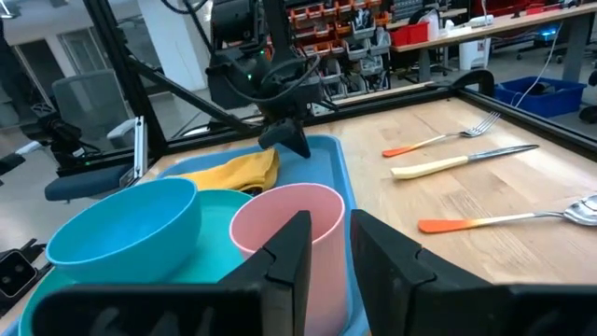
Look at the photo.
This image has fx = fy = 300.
### Suppose a sound pulse were emitted from the camera. Which would it hit later, the handle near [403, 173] or the pink cup?
The handle

### Sorting items by how far they are from the camera, farthest first, does the handle come after the pink cup?
No

### If I poke the right side of the handle, as seen in the image, does it move closer to the pink cup?
Yes

### If you average the pixel positions of the handle and the pink cup, is the result to the right or left of the pink cup?
Right

